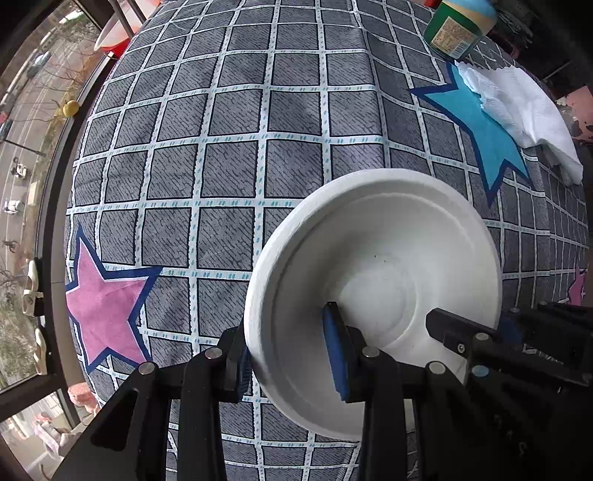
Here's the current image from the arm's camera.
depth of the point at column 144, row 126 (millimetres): 150
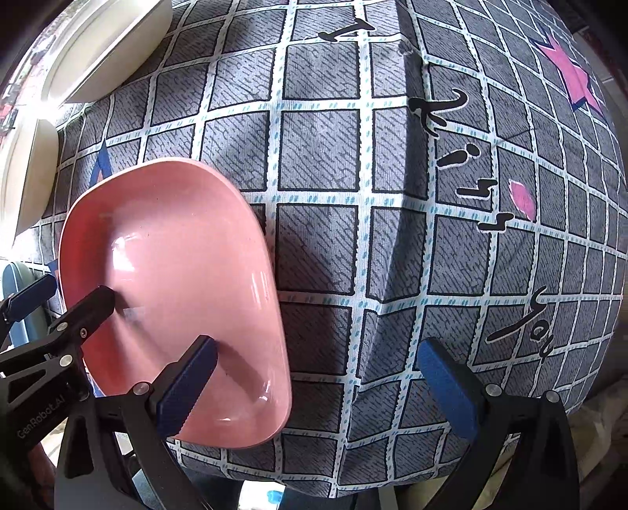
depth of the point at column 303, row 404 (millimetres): 124
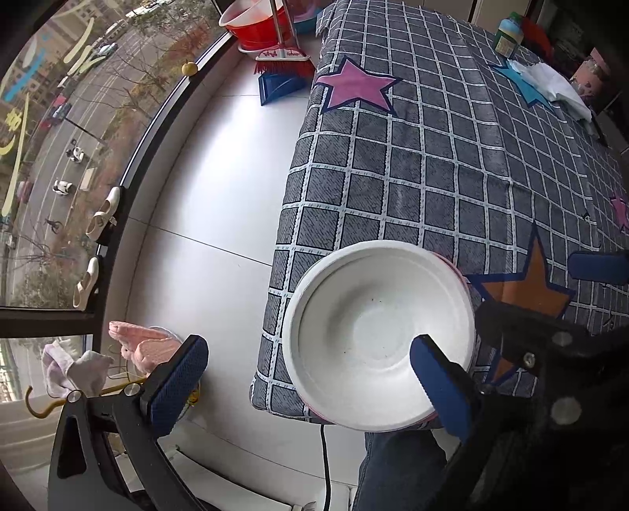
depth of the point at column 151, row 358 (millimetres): 602
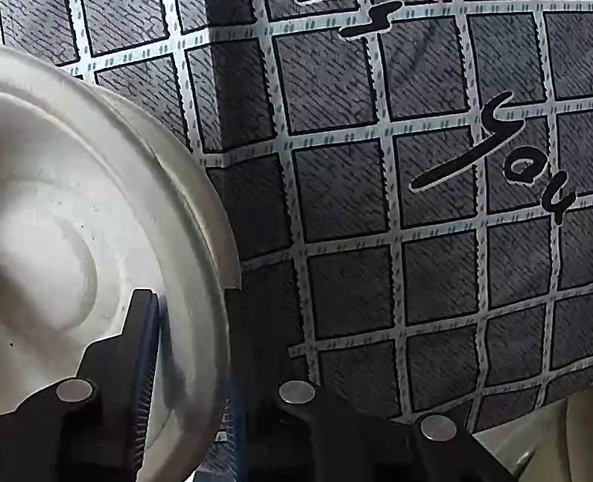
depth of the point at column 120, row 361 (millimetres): 88
